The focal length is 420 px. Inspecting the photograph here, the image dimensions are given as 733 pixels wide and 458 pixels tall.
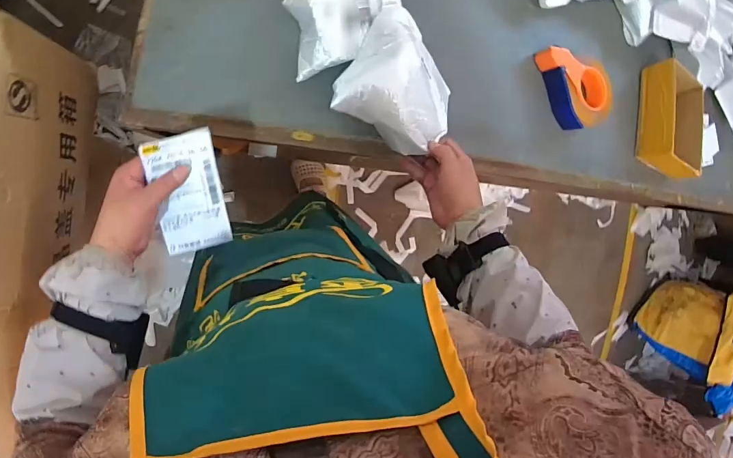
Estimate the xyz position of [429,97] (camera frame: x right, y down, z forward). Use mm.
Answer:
(83, -162, 510)

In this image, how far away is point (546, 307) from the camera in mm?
414

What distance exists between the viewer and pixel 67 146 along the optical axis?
506 mm

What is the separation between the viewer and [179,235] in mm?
434

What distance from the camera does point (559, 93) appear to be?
66.5 cm

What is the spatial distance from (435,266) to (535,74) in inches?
16.29

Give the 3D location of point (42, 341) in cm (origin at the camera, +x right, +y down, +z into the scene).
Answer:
(-27.8, 11.5, 28.1)

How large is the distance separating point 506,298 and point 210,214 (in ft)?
1.101

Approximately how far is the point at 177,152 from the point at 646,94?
905 millimetres

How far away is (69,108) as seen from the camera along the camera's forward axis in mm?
506

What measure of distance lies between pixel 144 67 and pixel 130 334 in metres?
0.386

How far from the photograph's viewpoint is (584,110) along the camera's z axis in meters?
0.659

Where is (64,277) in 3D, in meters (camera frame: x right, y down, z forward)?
(-0.276, 0.056, 0.317)

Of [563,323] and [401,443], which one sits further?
[563,323]

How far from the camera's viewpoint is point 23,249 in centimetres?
39.4

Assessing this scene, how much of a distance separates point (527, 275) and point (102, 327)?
1.445 feet

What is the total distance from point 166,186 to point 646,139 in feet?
2.997

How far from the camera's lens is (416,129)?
51.4 cm

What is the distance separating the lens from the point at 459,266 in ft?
1.650
